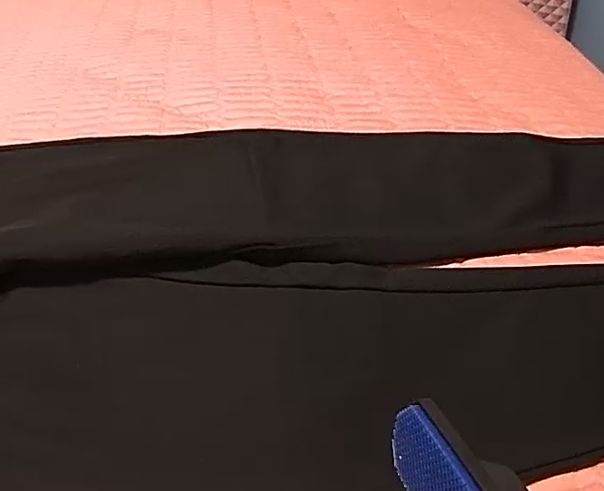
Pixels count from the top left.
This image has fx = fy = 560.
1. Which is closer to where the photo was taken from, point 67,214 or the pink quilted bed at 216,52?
Point 67,214
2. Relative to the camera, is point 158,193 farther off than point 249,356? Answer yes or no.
Yes
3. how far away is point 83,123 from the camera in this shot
Roughly 645 millimeters
